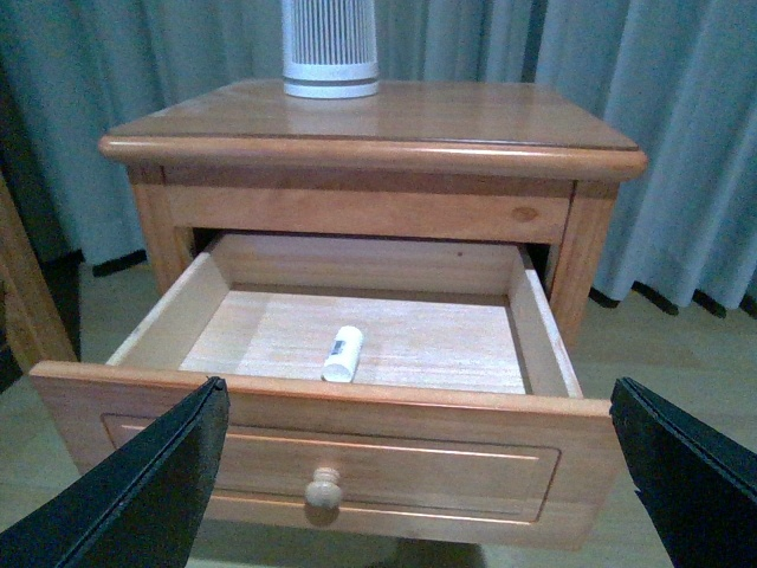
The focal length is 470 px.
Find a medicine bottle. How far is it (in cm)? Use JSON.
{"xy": [344, 353], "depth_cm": 43.0}
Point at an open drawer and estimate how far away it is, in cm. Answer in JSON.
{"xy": [473, 454], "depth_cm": 29.9}
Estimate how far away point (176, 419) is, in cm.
8.3
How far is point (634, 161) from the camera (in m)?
0.393
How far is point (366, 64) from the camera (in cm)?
60.0
